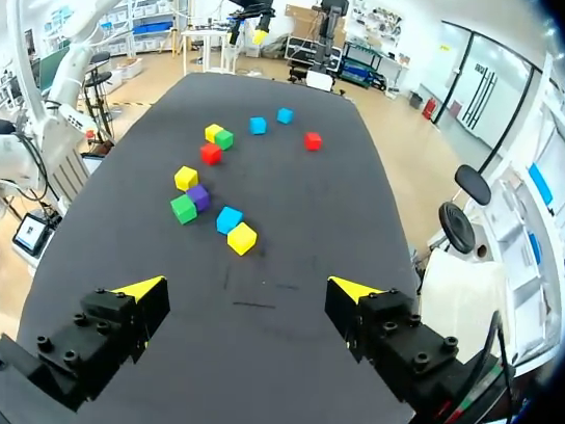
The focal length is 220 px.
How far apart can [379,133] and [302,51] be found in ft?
6.442

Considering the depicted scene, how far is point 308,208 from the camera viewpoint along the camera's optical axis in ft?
1.325

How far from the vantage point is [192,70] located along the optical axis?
2.568m

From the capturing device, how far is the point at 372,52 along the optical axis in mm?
2990

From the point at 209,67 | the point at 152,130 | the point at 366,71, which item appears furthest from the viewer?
the point at 366,71

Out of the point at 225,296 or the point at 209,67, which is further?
the point at 209,67

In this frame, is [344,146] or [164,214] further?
[344,146]

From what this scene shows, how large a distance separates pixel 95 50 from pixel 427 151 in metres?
5.240

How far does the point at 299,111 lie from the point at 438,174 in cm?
246.7

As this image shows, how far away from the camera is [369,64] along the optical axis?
3.311 m

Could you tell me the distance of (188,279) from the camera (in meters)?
0.279

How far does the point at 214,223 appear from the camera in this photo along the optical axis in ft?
1.119

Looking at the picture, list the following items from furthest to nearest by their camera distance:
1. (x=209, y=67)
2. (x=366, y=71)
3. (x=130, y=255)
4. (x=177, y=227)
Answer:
(x=366, y=71), (x=209, y=67), (x=177, y=227), (x=130, y=255)

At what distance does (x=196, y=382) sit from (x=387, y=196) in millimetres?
512

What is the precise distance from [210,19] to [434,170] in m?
3.385

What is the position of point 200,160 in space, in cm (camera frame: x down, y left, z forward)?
(-10.5, 16.5, 41.8)

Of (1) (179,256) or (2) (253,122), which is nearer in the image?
(1) (179,256)

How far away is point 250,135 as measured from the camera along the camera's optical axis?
49.9 cm

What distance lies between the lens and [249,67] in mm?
2888

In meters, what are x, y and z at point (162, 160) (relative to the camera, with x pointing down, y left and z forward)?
(-0.106, 0.246, 0.396)

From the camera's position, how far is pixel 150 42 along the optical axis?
110.57 inches

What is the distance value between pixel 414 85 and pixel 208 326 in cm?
547.3

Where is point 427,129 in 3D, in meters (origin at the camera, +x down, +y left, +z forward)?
(-1.372, -2.576, 3.016)
